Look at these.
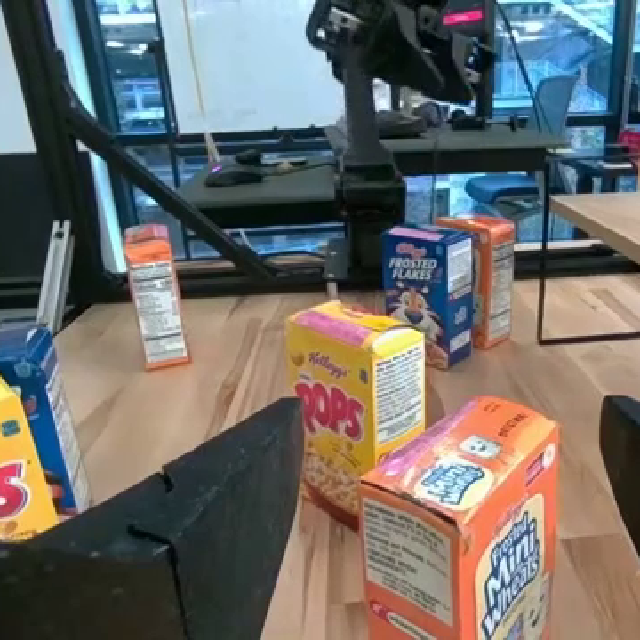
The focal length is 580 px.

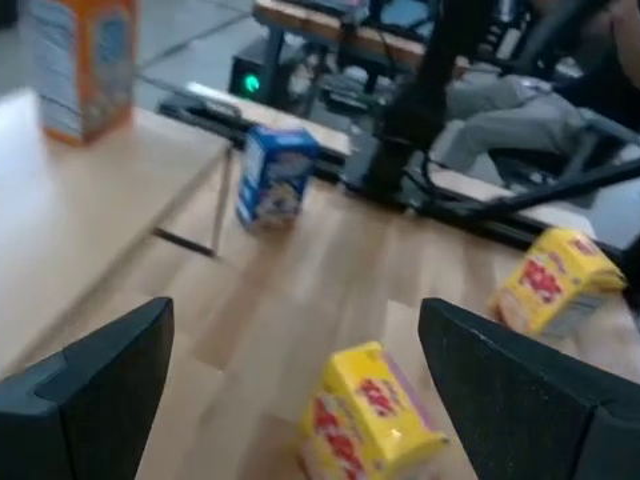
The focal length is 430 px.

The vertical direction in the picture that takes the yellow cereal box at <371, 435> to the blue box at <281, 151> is up.
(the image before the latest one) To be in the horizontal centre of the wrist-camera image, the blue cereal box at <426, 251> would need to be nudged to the left.
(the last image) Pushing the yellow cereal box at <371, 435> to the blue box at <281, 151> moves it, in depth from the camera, farther
